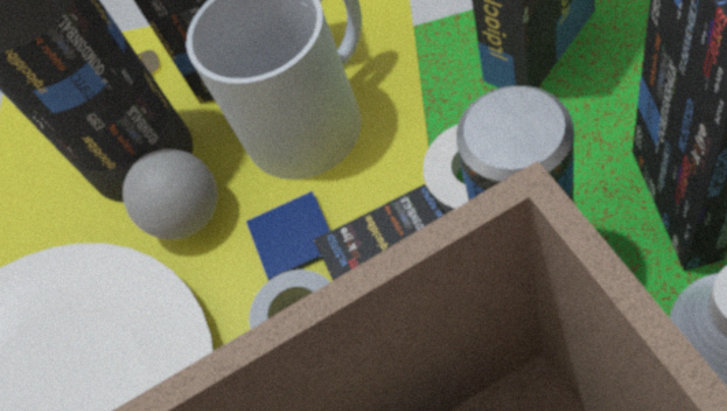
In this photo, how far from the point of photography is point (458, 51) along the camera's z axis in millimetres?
564

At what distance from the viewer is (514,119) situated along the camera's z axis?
1.180 ft

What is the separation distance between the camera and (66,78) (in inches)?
17.93

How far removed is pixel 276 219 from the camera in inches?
20.30

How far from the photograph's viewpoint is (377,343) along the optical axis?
326mm

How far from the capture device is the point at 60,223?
560 mm

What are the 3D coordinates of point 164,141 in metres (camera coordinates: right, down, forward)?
(-0.128, -0.041, 0.533)

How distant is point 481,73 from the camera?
54.9 cm

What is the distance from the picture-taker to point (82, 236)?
21.66 inches

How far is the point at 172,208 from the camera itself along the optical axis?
0.49 m
